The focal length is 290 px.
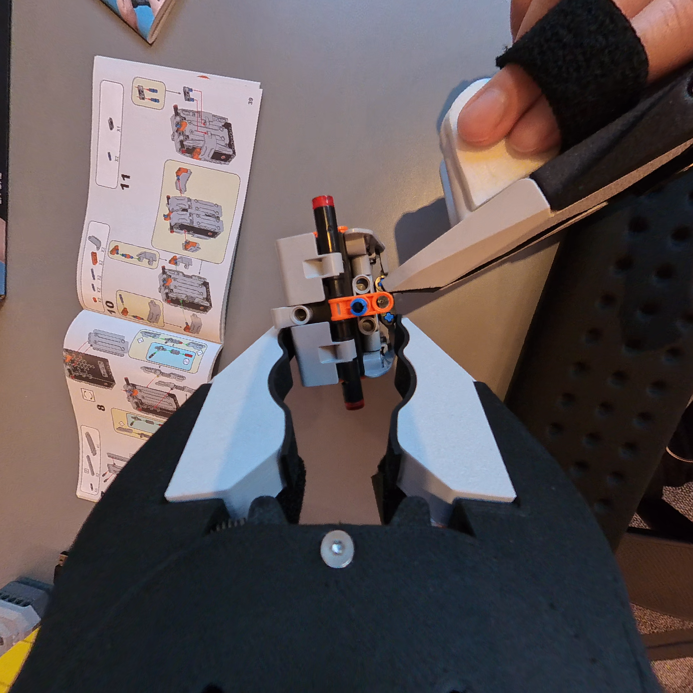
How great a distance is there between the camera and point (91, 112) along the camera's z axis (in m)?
0.215

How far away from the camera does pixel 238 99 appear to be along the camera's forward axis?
200 mm

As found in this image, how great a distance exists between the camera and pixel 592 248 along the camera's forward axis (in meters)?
0.174

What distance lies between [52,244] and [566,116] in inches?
13.46

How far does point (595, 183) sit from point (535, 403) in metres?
0.149

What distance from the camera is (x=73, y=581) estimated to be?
50mm

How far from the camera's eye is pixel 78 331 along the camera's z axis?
233 millimetres

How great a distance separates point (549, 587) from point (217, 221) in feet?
0.815

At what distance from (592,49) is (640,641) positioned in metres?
0.130

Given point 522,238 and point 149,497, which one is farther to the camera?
point 522,238

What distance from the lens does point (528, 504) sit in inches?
2.37

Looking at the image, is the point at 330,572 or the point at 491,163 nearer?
the point at 330,572

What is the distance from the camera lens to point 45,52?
0.211 m

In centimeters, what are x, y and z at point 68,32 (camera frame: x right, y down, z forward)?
(-19.8, -22.4, 20.7)

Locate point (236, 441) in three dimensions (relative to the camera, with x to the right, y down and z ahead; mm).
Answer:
(-28, 24, 74)

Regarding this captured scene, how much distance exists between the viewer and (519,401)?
200 millimetres

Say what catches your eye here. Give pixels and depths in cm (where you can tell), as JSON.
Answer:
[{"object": "orange connector", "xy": [360, 305], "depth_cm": 10.9}, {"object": "black axle", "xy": [330, 238], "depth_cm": 10.4}, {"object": "open instruction booklet", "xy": [161, 225], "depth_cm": 21.9}, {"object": "grey table", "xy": [375, 112], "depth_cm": 19.3}, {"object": "blue pin", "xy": [389, 318]}]

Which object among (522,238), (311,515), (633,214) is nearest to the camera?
(522,238)
